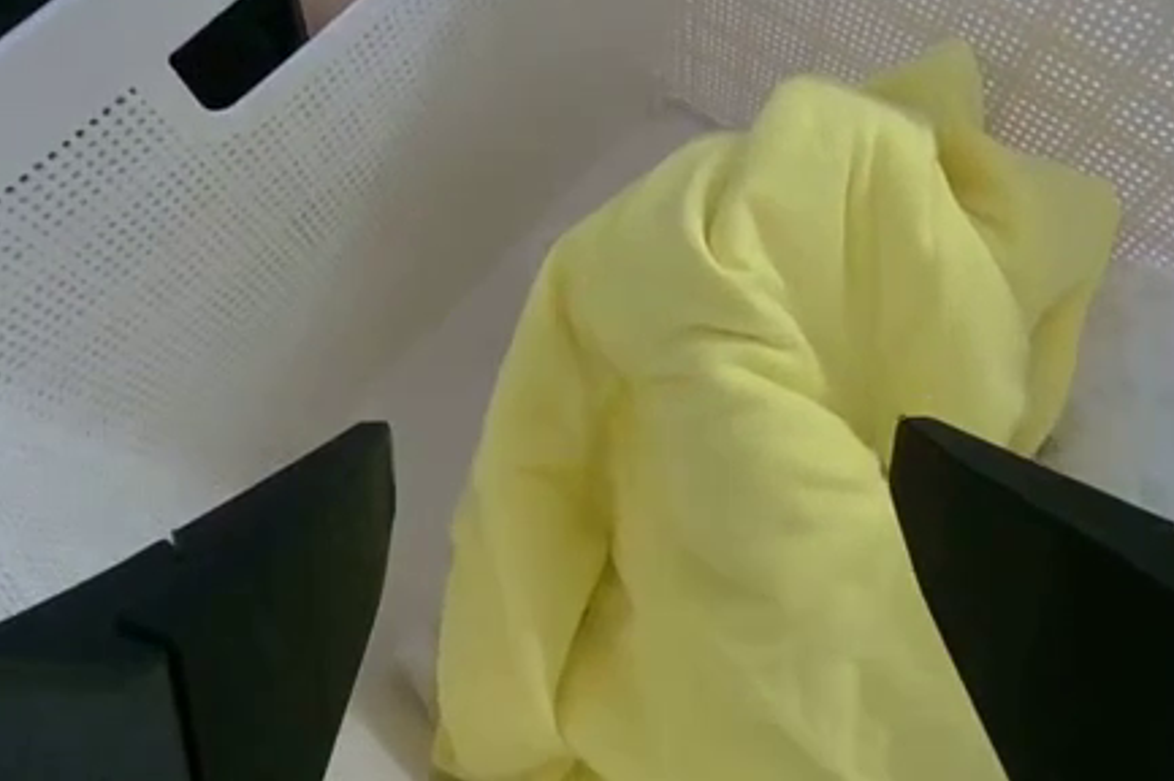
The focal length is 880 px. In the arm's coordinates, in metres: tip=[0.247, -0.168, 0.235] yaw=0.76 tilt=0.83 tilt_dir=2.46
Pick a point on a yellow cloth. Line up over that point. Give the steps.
Yellow cloth: pixel (833, 277)
Where the gripper would land: (681, 587)
Gap right in the picture ≈ 0.041 m
Gap up in the picture ≈ 0.068 m
Picture right, in the arm's axes = (cos(yaw), sin(yaw)) = (cos(0.76), sin(0.76)) = (0.725, 0.689)
Picture up, in the arm's axes = (-sin(yaw), cos(yaw)) = (-0.689, 0.725)
Move = gap right · picture right + gap up · picture up = 0.041 · (0.725, 0.689) + 0.068 · (-0.689, 0.725) = (-0.017, 0.078) m
Goal = tip + move = (0.247, -0.168) + (-0.017, 0.078) = (0.230, -0.090) m
Length of the move = √((-0.017)² + 0.078²) = 0.080 m
Lined up to begin with (within 0.02 m)? 0.080 ≥ 0.02, so no
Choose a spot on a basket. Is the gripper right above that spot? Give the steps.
Basket: pixel (104, 283)
Where the gripper would land: (681, 587)
Gap right in the picture ≈ -0.148 m
Gap up in the picture ≈ 0.075 m
Picture right, in the arm's axes = (cos(yaw), sin(yaw)) = (cos(0.76), sin(0.76)) = (0.725, 0.689)
Picture up, in the arm's axes = (-sin(yaw), cos(yaw)) = (-0.689, 0.725)
Move = gap right · picture right + gap up · picture up = -0.148 · (0.725, 0.689) + 0.075 · (-0.689, 0.725) = (-0.159, -0.048) m
Goal = tip + move = (0.247, -0.168) + (-0.159, -0.048) = (0.088, -0.216) m
Length of the move = √((-0.159)² + (-0.048)²) = 0.166 m
Lined up (within 0.02 m)? 0.166 ≥ 0.02, so no
